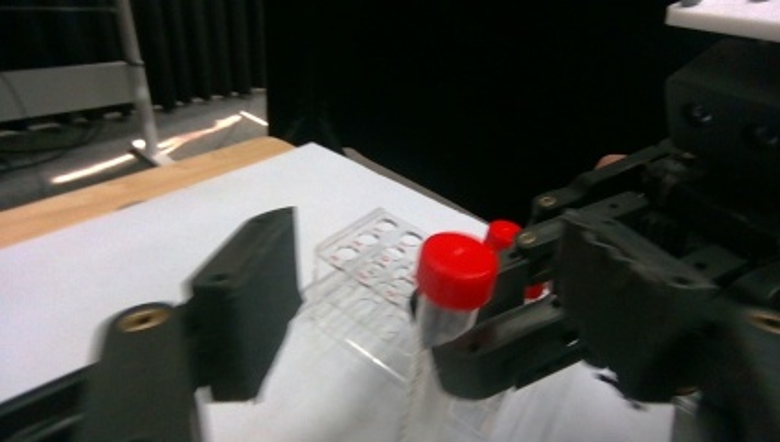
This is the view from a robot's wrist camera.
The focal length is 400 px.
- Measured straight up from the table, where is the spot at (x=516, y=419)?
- approximately 0.0 centimeters
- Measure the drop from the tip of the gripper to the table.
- approximately 18.5 centimeters
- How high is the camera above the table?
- approximately 25.4 centimeters
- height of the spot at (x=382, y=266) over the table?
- approximately 6.8 centimeters
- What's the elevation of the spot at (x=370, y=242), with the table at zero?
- approximately 6.7 centimeters
